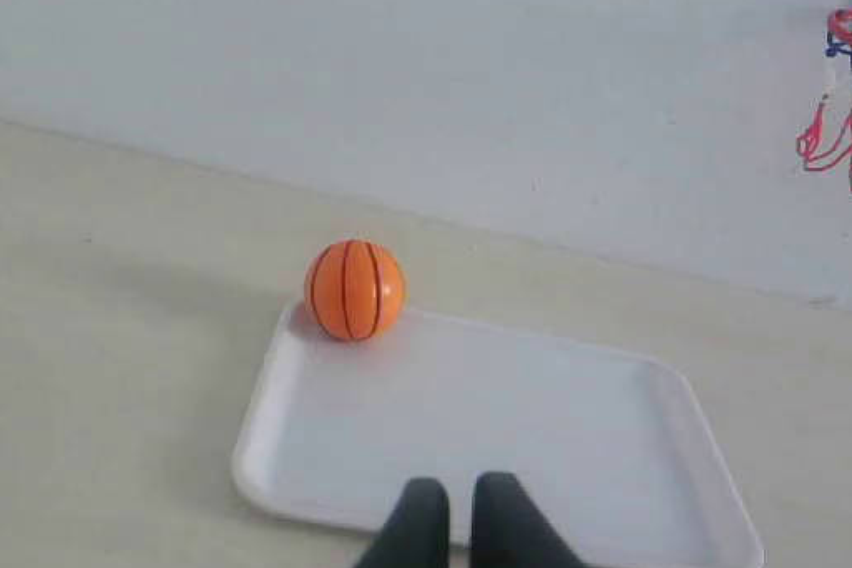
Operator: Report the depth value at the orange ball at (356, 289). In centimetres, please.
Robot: roughly 47.1 cm
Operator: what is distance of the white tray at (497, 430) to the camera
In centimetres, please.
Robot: roughly 45.4 cm
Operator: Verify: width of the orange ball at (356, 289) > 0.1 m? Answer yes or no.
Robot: no
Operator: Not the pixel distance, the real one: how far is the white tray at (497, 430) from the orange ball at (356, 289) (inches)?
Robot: roughly 4.5 in
